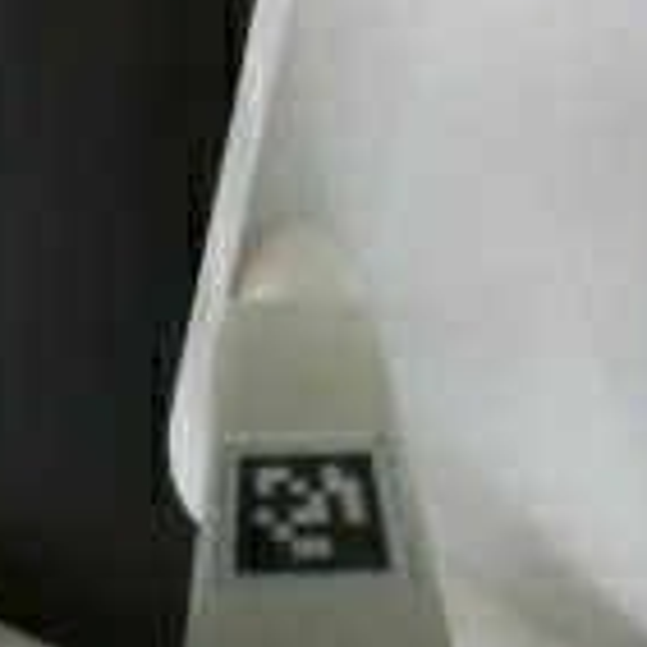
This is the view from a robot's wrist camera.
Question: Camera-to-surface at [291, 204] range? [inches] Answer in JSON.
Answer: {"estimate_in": 7.1}

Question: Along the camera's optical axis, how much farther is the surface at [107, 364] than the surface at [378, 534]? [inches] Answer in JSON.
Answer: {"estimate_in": 3.6}

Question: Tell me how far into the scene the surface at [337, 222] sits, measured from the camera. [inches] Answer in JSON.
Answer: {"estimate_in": 7.2}

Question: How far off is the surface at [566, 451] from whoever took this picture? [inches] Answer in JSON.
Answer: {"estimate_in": 7.7}

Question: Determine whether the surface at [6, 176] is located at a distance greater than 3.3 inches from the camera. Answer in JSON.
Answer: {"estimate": true}

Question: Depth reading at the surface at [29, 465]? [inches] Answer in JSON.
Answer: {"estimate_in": 7.6}

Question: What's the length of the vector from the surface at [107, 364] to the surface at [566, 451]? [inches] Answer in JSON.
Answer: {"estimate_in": 4.8}

